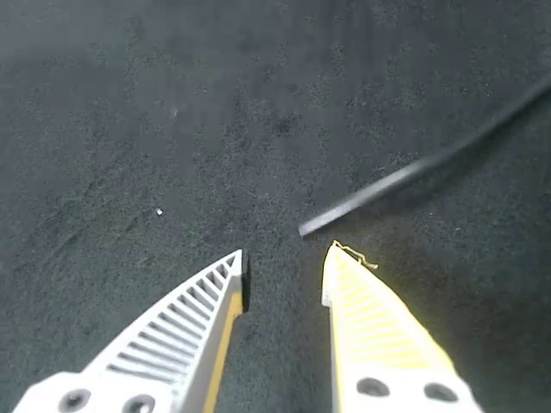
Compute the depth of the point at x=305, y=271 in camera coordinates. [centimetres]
15.7cm

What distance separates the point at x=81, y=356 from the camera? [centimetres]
17.2cm

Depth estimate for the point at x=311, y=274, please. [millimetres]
156mm

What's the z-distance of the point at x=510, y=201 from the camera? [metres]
0.143m

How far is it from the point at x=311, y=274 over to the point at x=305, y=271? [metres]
0.003m

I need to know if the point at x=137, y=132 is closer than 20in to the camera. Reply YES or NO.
YES

